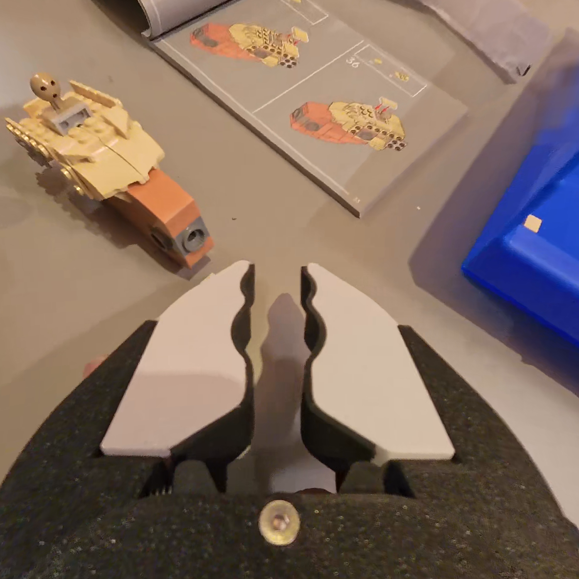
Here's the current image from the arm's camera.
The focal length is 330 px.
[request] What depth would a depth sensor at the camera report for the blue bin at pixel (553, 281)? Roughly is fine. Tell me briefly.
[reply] The range from the camera to the blue bin at pixel (553, 281) is 0.14 m.
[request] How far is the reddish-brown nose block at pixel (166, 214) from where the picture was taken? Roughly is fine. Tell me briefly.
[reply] From the lens, the reddish-brown nose block at pixel (166, 214) is about 0.13 m away.
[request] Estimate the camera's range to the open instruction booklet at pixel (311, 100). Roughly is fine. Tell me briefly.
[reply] The distance from the camera to the open instruction booklet at pixel (311, 100) is 0.22 m.
